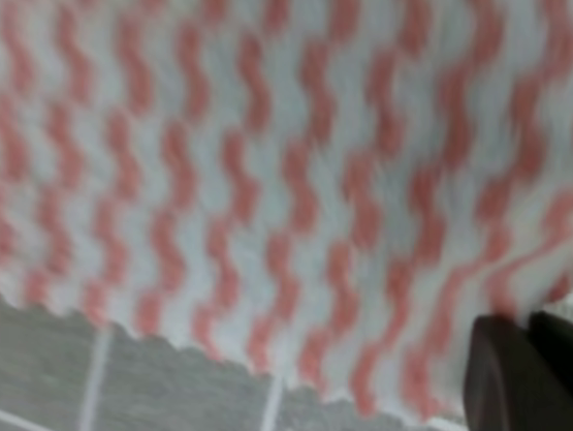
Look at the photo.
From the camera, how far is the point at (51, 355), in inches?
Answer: The camera is separated from the point at (51, 355) by 7.2 inches.
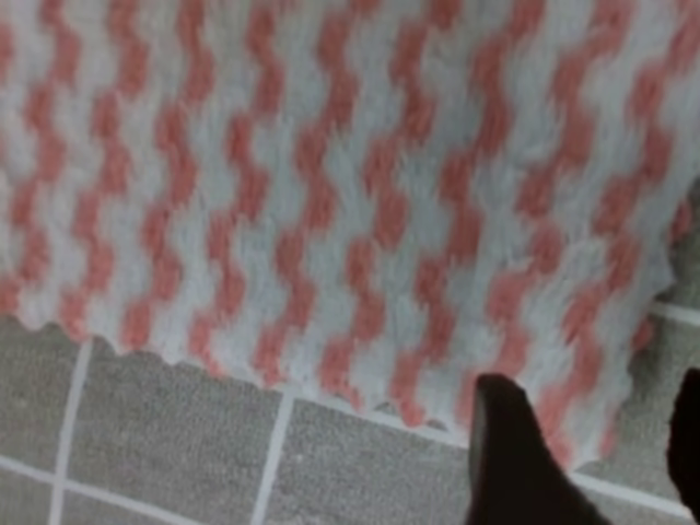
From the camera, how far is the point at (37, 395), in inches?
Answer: The camera is separated from the point at (37, 395) by 6.6 inches.
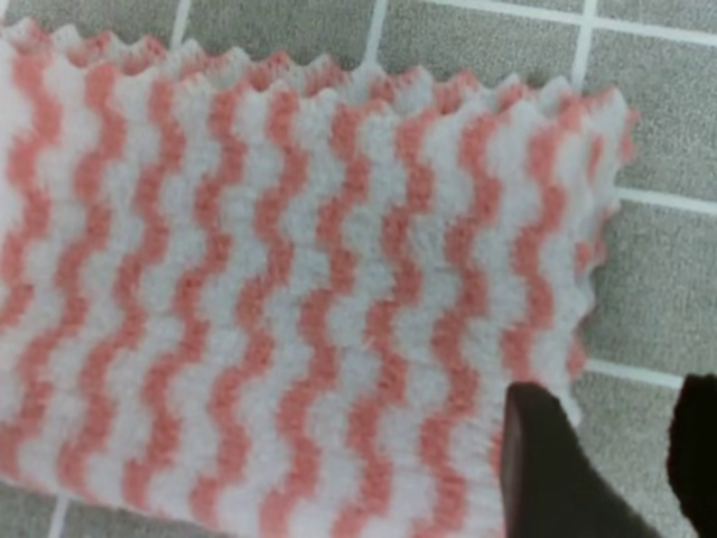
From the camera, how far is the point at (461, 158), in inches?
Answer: The camera is separated from the point at (461, 158) by 6.4 inches.
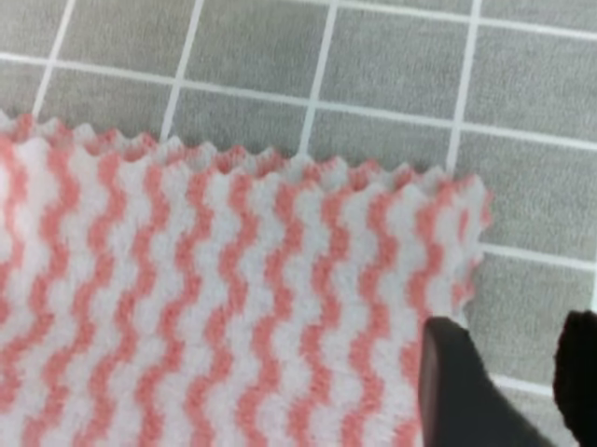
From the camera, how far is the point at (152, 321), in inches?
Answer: The camera is separated from the point at (152, 321) by 7.1 inches.
